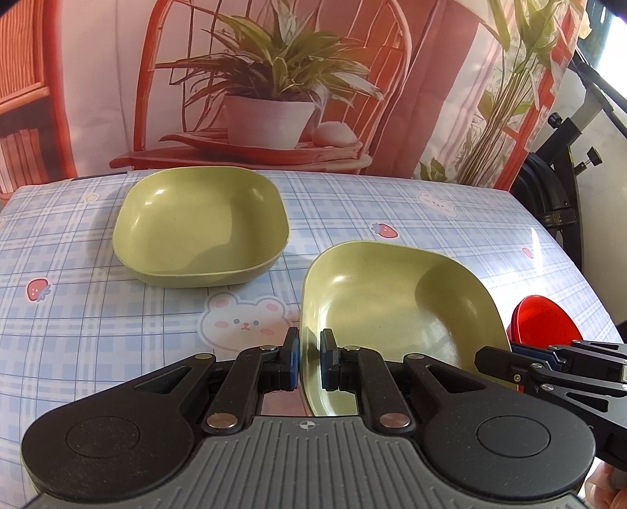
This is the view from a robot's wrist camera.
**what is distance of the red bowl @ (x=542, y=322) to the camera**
21.7 cm, roughly.

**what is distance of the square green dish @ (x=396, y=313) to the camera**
19.3 cm, roughly.

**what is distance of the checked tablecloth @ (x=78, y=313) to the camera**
17.3 cm, roughly.

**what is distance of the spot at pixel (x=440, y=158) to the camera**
57.4 cm, roughly.

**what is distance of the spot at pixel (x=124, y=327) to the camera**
17.8 cm, roughly.

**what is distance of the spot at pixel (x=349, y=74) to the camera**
38.5 cm, roughly.

